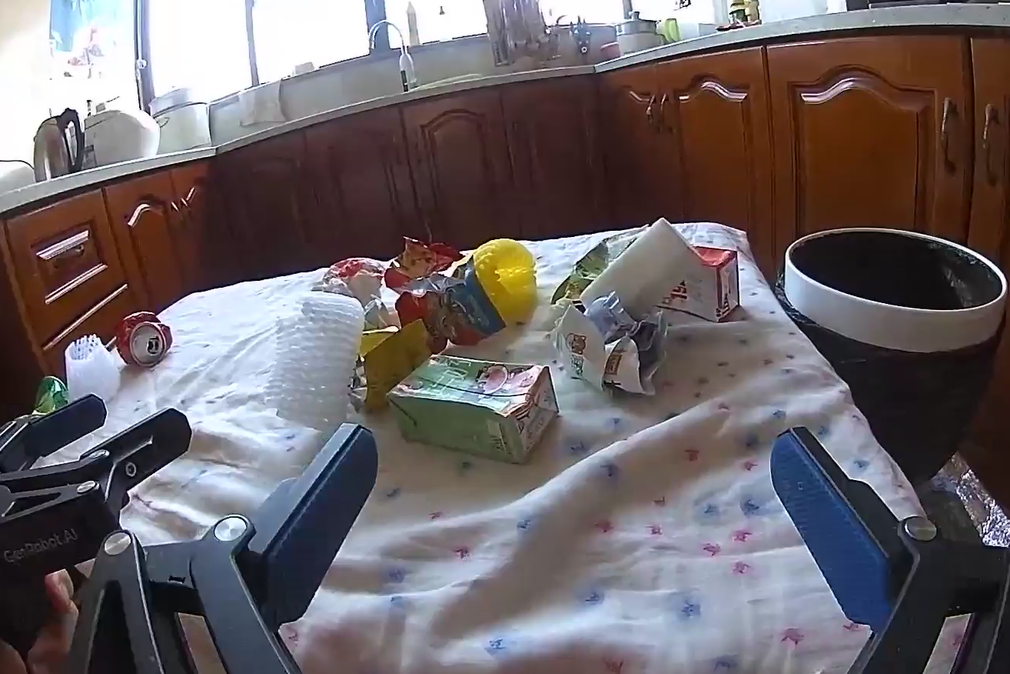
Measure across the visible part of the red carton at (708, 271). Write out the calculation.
Actual size ≈ 5.4 cm
Opposite edges: (696, 316), (715, 248)
Size in pixels = √((715 - 696)² + (316 - 248)²) = 71 px
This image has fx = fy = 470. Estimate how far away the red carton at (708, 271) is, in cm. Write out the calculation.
Depth = focal length · actual size / size in pixels = 470 · 5.4 / 71 = 35.7 cm
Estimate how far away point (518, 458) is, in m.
0.233
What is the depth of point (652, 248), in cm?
27.8
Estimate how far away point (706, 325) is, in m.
0.333
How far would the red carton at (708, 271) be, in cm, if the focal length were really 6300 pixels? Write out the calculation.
Depth = focal length · actual size / size in pixels = 6300 · 5.4 / 71 = 479.2 cm
